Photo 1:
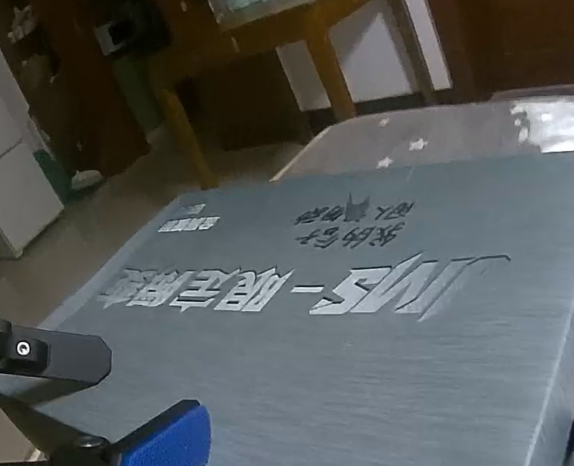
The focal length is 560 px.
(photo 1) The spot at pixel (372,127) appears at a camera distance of eighty-one centimetres.
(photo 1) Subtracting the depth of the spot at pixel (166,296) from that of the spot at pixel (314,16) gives one hundred thirty-six centimetres.
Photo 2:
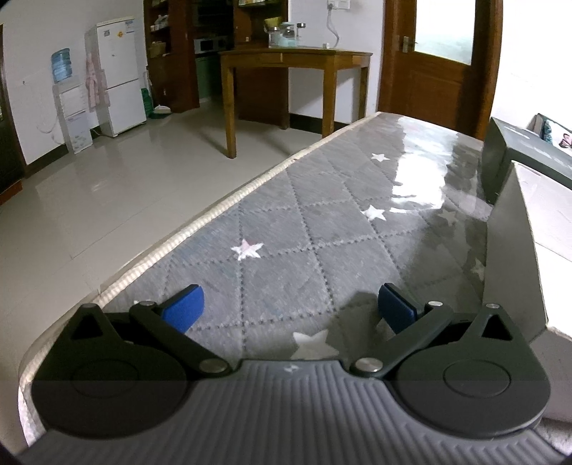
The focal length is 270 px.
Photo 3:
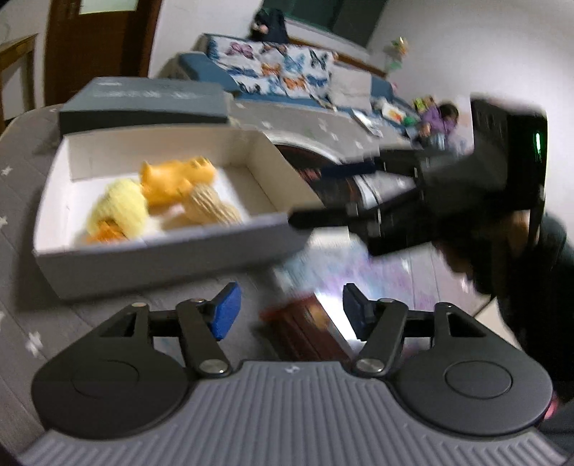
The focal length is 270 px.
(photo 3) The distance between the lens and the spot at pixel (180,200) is twenty-seven centimetres.
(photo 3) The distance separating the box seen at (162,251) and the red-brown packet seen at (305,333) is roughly thirteen centimetres.
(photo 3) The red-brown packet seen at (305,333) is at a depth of twenty-one centimetres.
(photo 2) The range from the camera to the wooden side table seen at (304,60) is one hundred twenty centimetres.
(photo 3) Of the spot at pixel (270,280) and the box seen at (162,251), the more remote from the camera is the spot at pixel (270,280).
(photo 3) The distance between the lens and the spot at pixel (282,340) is twenty-one centimetres.
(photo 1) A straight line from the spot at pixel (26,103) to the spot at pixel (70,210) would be ninety-four centimetres long.
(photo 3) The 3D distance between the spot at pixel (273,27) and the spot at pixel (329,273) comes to two hundred nine centimetres.
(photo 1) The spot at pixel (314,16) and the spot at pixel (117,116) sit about two hundred fifty-four centimetres from each other.
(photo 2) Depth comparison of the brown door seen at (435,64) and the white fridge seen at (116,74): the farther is the white fridge.
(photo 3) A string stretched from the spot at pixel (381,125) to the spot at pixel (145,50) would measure one hundred sixty-nine centimetres.
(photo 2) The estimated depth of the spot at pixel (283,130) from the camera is two hundred thirty-four centimetres.
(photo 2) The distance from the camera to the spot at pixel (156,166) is one hundred eighty-two centimetres.
